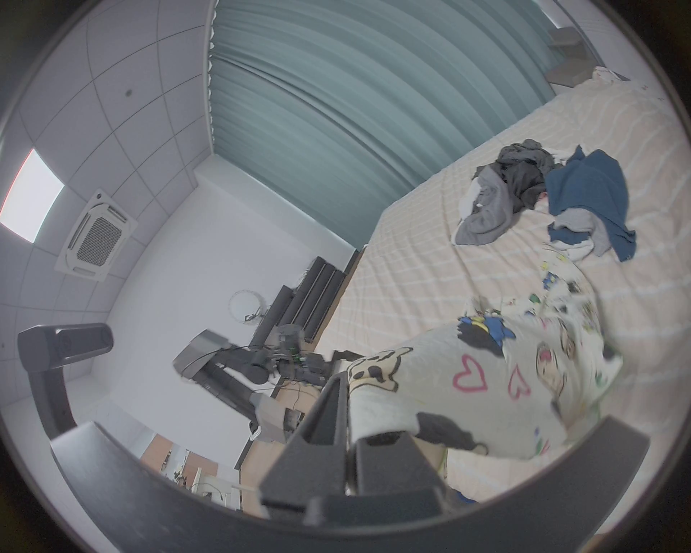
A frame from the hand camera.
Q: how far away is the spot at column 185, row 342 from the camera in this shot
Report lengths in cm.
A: 207.1
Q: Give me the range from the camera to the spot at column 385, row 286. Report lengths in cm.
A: 89.6
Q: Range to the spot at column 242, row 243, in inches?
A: 105.0
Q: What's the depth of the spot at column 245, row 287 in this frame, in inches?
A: 102.2
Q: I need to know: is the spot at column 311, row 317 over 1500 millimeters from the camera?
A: Yep.
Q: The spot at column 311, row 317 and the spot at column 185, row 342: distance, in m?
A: 1.921
